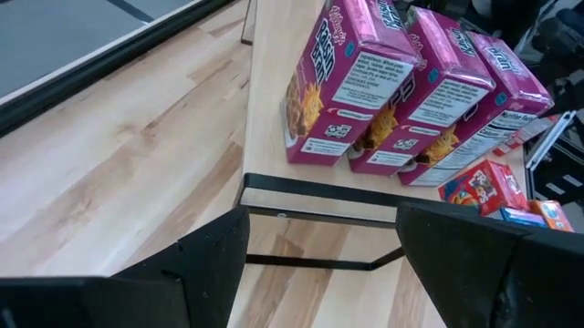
camera to the surface at <207, 56> longer than camera to the surface at <214, 210>? Answer in JSON.
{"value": true}
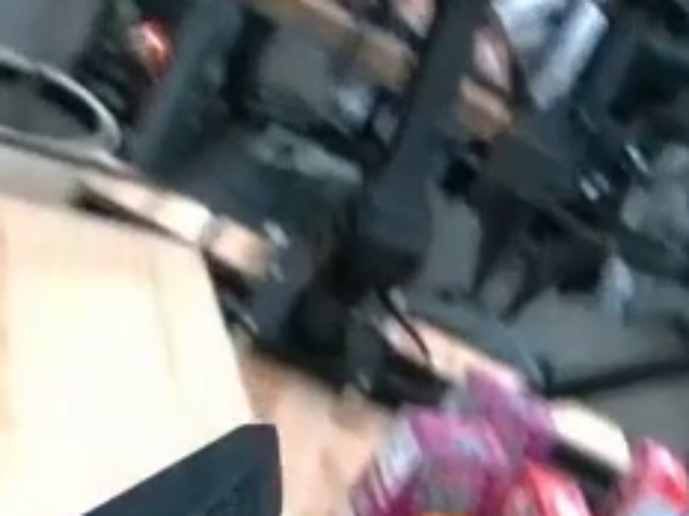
camera to the surface at <334, 289> longer than camera to the surface at <687, 63>? Answer in JSON.
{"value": true}
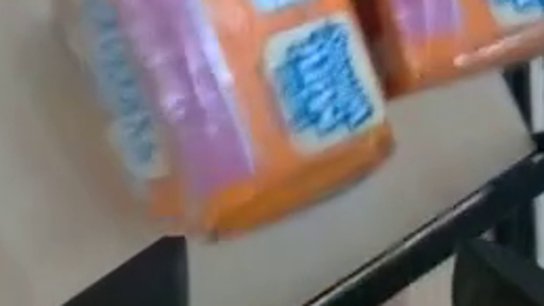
camera to the surface at <112, 242> longer than camera to the surface at <410, 59>? Answer in JSON.
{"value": true}
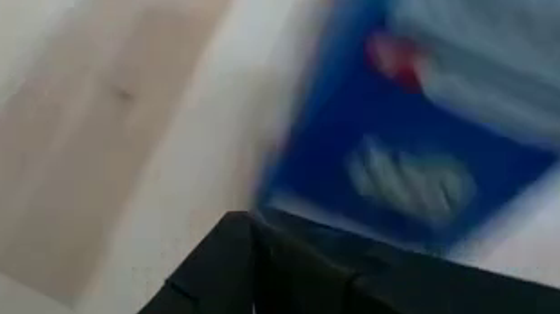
camera to the surface at <120, 62> longer than camera to the surface at <120, 239>? Answer in JSON.
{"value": true}
